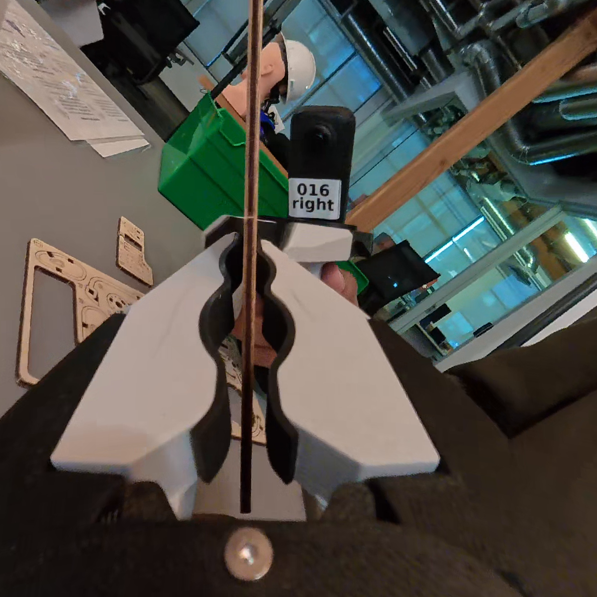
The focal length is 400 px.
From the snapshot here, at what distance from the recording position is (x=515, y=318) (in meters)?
3.165

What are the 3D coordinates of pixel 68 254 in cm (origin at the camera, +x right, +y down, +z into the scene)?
(-13.0, -2.5, 21.2)

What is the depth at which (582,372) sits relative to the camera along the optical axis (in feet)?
1.252

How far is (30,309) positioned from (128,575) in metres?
0.149

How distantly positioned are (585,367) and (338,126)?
0.982 ft

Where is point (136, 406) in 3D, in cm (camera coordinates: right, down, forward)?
(-3.0, 1.9, 7.1)

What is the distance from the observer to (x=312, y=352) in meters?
0.087

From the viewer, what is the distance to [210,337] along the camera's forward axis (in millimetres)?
95

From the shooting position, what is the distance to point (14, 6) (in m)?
0.413

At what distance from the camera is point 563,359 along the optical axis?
392mm

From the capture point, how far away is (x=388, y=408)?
0.254 ft

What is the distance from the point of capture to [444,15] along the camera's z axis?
386.3cm

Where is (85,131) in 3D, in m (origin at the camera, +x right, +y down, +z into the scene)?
(-0.200, -0.156, 0.347)

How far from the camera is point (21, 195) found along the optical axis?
0.208 meters
